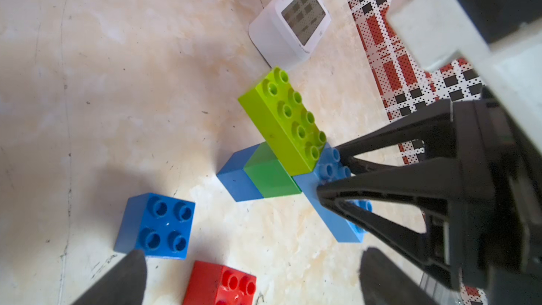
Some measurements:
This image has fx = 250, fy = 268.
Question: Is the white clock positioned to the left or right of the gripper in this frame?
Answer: Easy: right.

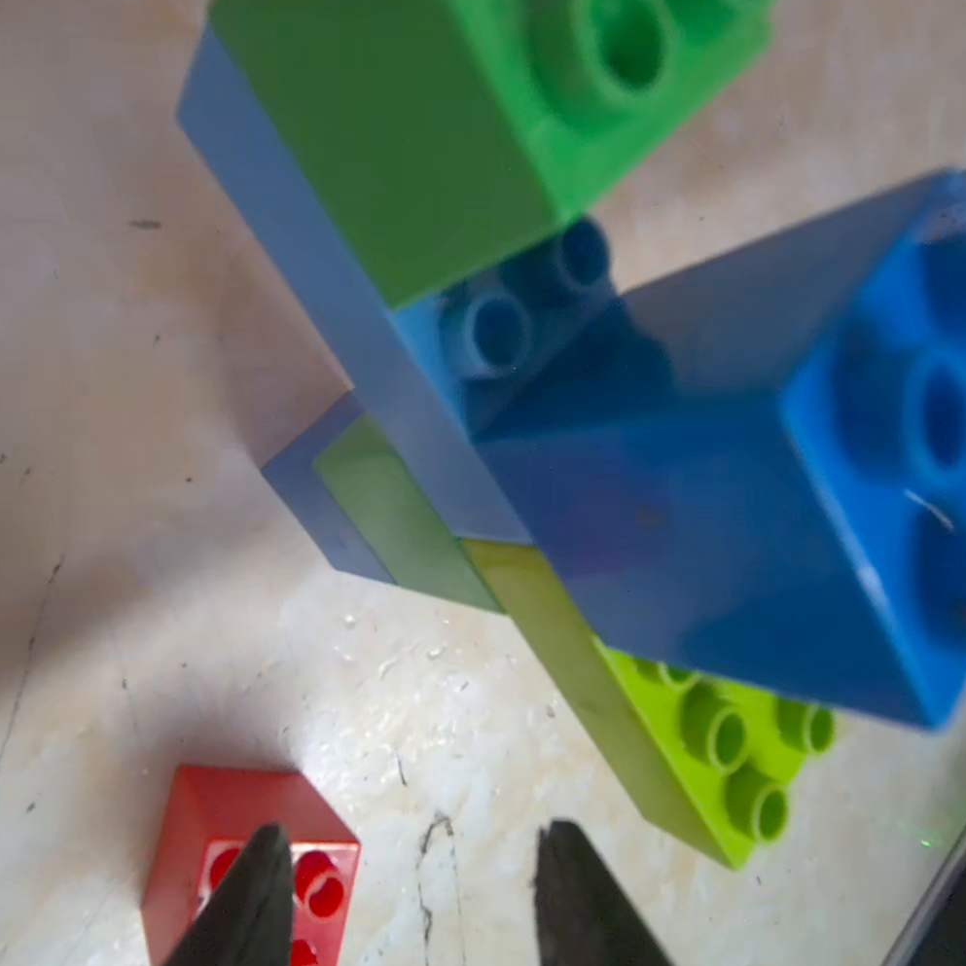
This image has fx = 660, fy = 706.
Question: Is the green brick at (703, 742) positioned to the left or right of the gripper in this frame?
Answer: Easy: right.

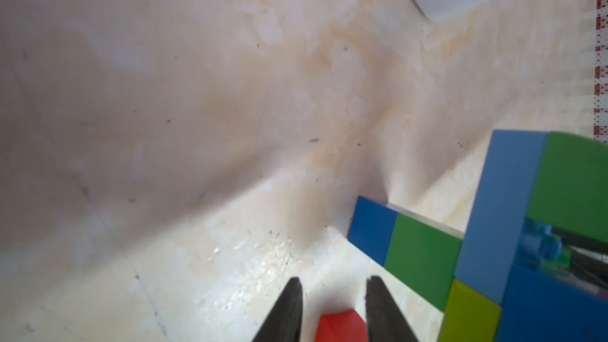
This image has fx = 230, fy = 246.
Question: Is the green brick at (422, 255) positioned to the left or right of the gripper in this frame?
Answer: Easy: right.

